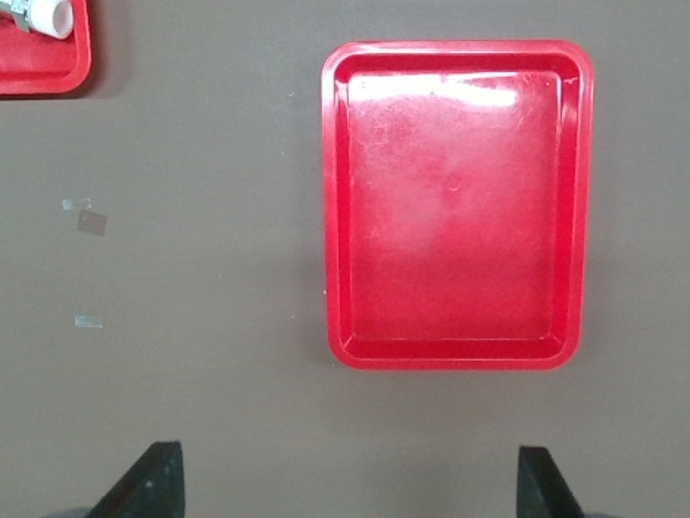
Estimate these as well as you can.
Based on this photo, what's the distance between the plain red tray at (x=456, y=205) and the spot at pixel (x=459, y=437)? It's about 26.6 centimetres.
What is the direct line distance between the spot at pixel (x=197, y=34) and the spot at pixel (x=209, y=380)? 37.2 centimetres
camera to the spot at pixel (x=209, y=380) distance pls Around 65.9 centimetres.
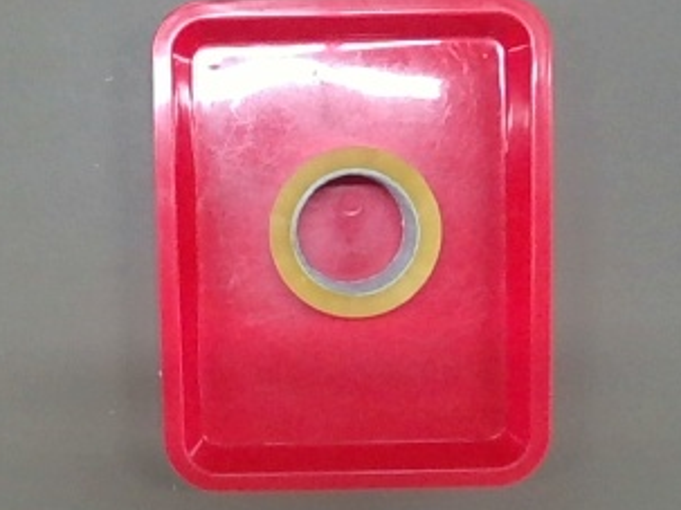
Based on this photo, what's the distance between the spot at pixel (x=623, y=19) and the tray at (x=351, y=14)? It's about 19.2 centimetres.
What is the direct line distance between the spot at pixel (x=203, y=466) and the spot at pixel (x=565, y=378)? 26.3 centimetres
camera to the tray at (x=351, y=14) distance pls Around 57.4 centimetres.
